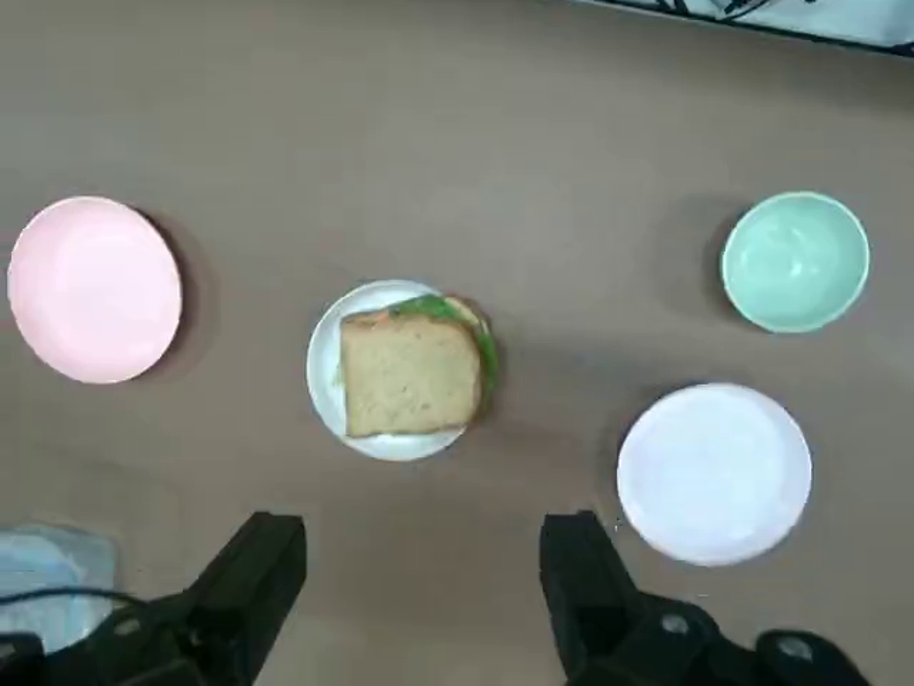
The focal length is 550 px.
Question: narrower than 0.08 m, the sandwich? Yes or no?
Answer: no

Question: Do you know how wide the small white plate @ (716,463) is (m)?
Answer: 0.184

Question: How far does the pale-green bowl lie from the point of view of this shot (m)?
Answer: 0.513

